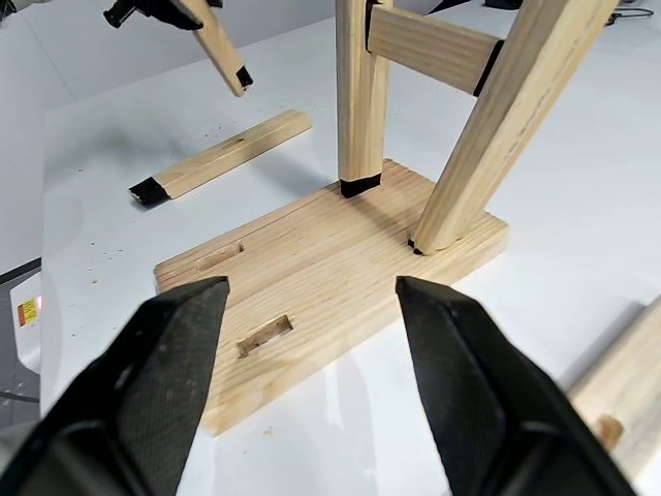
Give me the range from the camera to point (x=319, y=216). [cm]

Roughly 25.5 centimetres

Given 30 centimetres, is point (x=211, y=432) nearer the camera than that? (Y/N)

Y

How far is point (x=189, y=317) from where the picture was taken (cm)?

Roughly 7.6 centimetres

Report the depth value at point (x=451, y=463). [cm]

Roughly 6.8 centimetres

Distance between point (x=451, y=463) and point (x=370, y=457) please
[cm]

Roughly 10.5 centimetres

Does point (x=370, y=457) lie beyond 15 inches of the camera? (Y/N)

N

